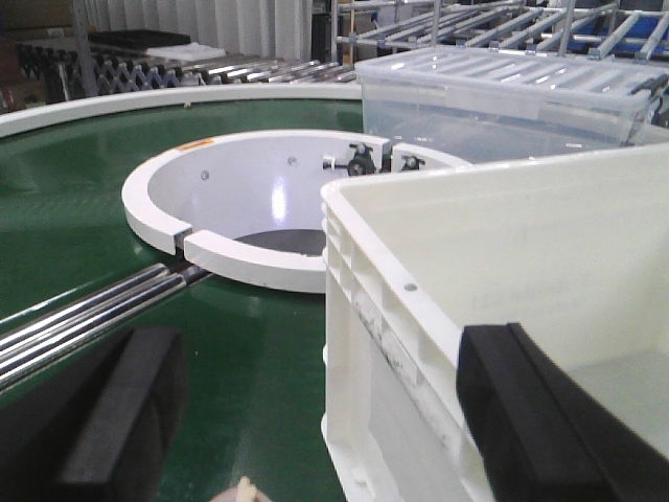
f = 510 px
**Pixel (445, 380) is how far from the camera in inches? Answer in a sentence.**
The camera is separated from pixel (445, 380) by 8.4 inches.

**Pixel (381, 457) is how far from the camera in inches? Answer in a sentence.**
The camera is separated from pixel (381, 457) by 14.3 inches.

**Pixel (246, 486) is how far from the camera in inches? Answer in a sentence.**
The camera is separated from pixel (246, 486) by 12.8 inches.

